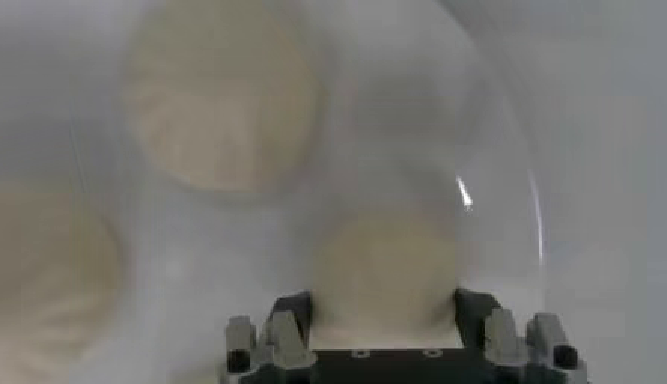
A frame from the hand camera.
camera-nearest of pixel x=9, y=71 and pixel x=205, y=348 = pixel x=9, y=71
distance camera to pixel x=82, y=178 (centimeters) = 20.7
pixel x=176, y=273 observed depth (centimeters) = 22.0
pixel x=497, y=136 observed depth (centimeters) = 23.4
